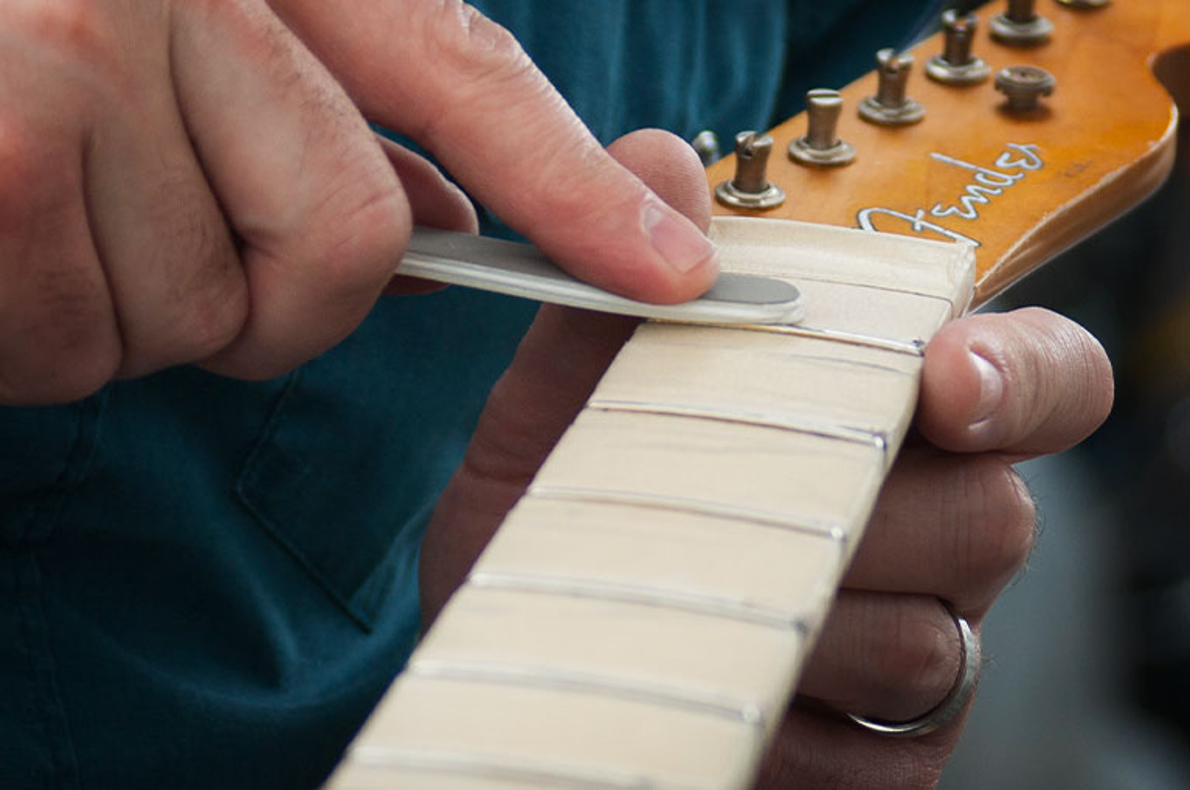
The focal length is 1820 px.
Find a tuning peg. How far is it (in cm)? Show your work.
Location: (751, 176)
Edge pixels: (748, 207), (754, 132)
Apparent span = √((754 - 748)² + (207 - 132)²) = 75 px
Physical span ≈ 1.4 cm
Distance = focal length × physical span / apparent span = 1820 × 1.4 / 75 = 34.0 cm
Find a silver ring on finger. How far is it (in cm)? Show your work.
Location: (948, 702)
Edge pixels: (897, 736), (978, 638)
Apparent span = √((978 - 897)² + (736 - 638)²) = 127 px
Physical span ≈ 2.1 cm
Distance = focal length × physical span / apparent span = 1820 × 2.1 / 127 = 30.1 cm
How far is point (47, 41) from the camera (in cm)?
22.9
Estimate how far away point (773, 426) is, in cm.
22.6
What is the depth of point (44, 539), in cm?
31.9
